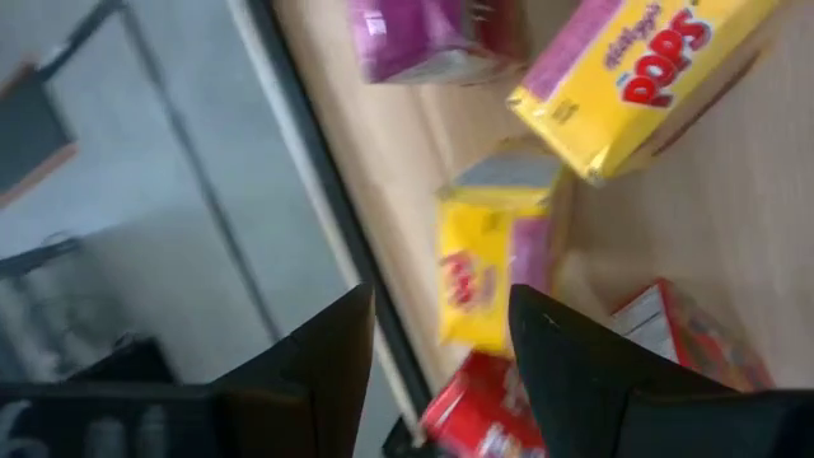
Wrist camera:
(1) Relative move from jaws to the small yellow cardboard cereal box seen at (504,210)? Answer in a sentence.
Solution: To land the fingertips on the small yellow cardboard cereal box seen at (504,210), translate the gripper 2.1cm right, 1.6cm up and 3.5cm forward.
